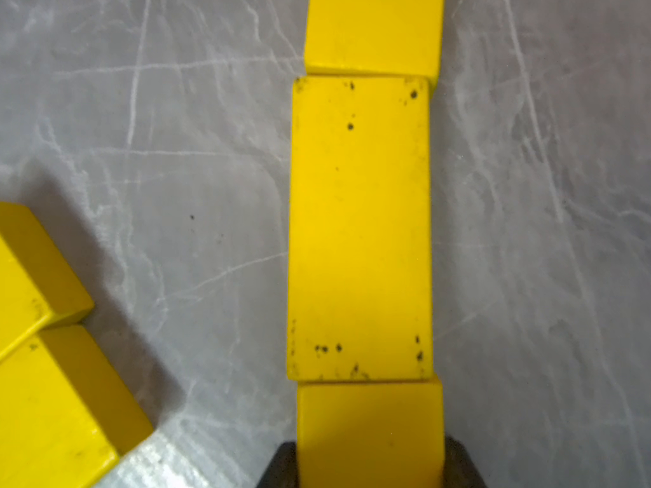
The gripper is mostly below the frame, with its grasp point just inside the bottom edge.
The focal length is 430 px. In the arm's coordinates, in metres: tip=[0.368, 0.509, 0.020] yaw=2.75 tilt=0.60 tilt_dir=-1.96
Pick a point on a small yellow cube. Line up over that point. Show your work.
Small yellow cube: pixel (369, 417)
Where the gripper would land: (375, 466)
Gap right in the image ≈ -0.001 m
Gap up in the image ≈ 0.012 m
Image right, in the arm's axes = (cos(yaw), sin(yaw)) = (cos(2.75), sin(2.75)) = (-0.924, 0.382)
Image up, in the arm's axes = (-sin(yaw), cos(yaw)) = (-0.382, -0.924)
Move = gap right × image right + gap up × image up = -0.001 × (-0.924, 0.382) + 0.012 × (-0.382, -0.924) = (-0.004, -0.011) m
New position = tip + move = (0.368, 0.509) + (-0.004, -0.011) = (0.364, 0.498) m
Distance to move = √((-0.004)² + (-0.011)²) = 0.012 m
Already lined up (within 0.02 m)? 0.012 < 0.02, so yes
